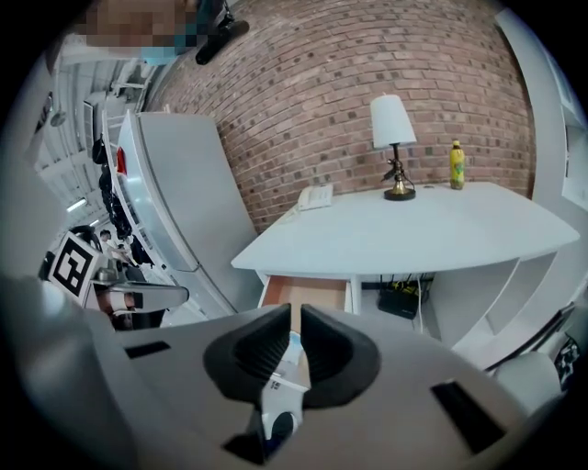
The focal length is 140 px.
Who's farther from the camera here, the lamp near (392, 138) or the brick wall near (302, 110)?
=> That would be the brick wall.
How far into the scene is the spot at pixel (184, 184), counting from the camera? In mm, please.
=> It's about 553 millimeters away.
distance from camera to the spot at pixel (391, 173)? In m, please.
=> Around 0.468 meters.
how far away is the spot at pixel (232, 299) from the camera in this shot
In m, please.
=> The depth is 0.766 meters.
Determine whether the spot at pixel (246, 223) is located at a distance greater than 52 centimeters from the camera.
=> yep
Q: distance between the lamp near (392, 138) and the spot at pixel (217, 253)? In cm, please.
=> 94.5 centimeters
